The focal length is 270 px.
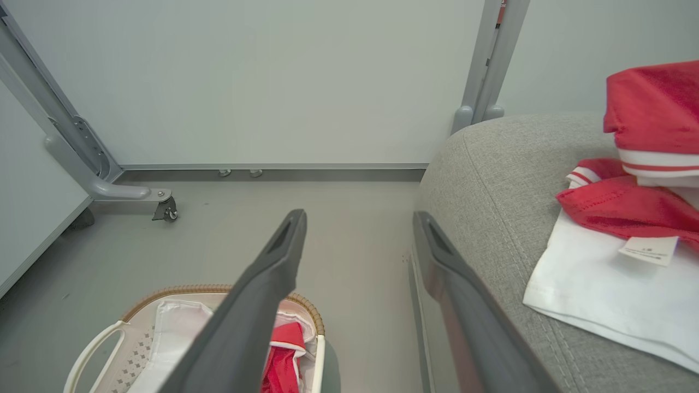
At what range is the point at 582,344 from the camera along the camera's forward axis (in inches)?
6.20

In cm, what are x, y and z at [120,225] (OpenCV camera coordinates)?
(-61.1, 8.3, 69.9)

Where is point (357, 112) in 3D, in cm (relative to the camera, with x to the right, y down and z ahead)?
(2.1, -19.0, 62.1)

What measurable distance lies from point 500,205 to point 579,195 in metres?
0.06

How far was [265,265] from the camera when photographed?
81mm

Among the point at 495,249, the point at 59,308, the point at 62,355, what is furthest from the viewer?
the point at 59,308

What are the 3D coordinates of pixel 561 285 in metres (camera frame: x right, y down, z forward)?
(0.146, 0.062, 0.180)

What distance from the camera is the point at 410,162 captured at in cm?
70.9

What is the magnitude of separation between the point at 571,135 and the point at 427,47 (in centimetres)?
33.9

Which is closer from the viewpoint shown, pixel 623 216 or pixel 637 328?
pixel 637 328

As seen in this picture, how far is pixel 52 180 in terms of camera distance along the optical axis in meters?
0.57

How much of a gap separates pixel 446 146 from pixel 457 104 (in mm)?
282

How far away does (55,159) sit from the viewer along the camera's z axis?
22.57 inches

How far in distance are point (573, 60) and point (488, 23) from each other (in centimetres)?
19.9

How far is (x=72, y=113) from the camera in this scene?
647mm

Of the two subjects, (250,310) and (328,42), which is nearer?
(250,310)

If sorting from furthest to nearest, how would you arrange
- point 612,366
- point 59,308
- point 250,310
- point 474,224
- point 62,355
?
1. point 59,308
2. point 62,355
3. point 474,224
4. point 612,366
5. point 250,310

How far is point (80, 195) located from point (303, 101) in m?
0.59

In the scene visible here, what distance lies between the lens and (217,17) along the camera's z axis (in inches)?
19.66

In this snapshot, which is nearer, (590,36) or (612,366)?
(612,366)

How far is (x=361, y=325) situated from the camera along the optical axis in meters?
0.49

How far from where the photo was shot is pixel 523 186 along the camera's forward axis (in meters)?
0.25

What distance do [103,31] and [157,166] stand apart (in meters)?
0.35
